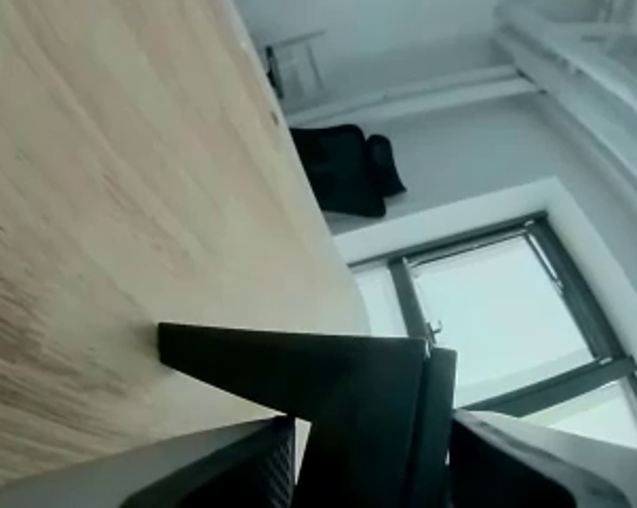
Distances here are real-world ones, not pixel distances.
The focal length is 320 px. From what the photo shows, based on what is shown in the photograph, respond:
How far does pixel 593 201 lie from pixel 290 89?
1.884 meters

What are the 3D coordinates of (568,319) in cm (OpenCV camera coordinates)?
(121.0, 32.2, 126.6)

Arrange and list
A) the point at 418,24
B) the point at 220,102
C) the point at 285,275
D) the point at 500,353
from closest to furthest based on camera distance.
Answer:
the point at 220,102 → the point at 285,275 → the point at 500,353 → the point at 418,24

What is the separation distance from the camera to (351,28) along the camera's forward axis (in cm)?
172.8

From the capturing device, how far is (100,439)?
0.271 feet

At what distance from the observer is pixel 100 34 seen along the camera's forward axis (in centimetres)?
11.9

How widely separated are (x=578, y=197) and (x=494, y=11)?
1.394m

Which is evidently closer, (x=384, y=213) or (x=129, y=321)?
(x=129, y=321)

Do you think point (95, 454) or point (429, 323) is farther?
point (429, 323)

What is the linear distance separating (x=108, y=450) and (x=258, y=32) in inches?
84.31

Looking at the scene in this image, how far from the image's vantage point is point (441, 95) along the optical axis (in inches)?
64.76

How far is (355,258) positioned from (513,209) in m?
0.916

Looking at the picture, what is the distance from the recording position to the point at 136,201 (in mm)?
132

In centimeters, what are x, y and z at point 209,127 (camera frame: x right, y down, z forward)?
(-7.8, -8.9, 21.7)

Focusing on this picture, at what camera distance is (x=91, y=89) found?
114mm

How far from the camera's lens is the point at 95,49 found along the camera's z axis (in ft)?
0.383

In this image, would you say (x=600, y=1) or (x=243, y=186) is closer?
(x=243, y=186)

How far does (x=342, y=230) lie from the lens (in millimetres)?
1558

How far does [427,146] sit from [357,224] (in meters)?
0.687

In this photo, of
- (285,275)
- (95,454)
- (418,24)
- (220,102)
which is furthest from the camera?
(418,24)

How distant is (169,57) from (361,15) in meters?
2.016

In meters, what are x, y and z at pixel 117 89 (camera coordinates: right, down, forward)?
(-0.094, -0.075, 0.129)

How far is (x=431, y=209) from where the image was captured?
4.876 feet
